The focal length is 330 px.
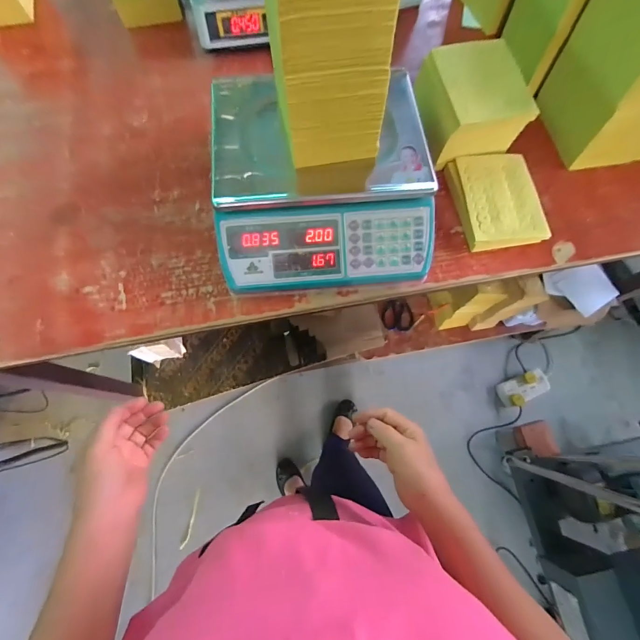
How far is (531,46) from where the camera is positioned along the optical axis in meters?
0.59

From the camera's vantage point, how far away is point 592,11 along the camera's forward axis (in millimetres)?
478

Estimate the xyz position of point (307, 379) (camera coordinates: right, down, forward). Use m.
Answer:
(-0.053, 0.244, 1.346)

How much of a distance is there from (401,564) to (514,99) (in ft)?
1.99

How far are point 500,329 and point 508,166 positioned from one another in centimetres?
62.9

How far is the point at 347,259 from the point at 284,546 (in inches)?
13.23

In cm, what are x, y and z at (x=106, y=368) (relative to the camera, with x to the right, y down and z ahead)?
(-83.9, 19.2, 128.7)

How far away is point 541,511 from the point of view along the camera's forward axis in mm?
1034

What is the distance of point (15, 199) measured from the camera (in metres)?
0.54

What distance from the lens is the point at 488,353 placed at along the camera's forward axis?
4.247 ft

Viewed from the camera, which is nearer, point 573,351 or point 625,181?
point 625,181

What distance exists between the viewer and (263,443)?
1.32 m

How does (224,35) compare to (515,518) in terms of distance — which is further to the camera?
(515,518)

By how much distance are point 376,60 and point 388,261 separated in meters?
0.23

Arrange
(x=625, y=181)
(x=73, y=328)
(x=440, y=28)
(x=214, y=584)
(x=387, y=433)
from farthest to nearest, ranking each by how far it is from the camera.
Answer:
(x=440, y=28), (x=625, y=181), (x=73, y=328), (x=387, y=433), (x=214, y=584)

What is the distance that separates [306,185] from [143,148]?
12.78 inches

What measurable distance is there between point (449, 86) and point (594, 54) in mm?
218

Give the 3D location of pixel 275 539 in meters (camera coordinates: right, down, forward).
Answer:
(-0.037, 0.184, 0.275)

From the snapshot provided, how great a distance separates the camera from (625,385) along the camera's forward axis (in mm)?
1363

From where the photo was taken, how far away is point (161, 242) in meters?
0.51

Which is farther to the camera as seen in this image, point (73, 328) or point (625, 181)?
point (625, 181)

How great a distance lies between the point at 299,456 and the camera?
118.3 centimetres

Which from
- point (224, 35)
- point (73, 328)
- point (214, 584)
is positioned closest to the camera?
point (214, 584)
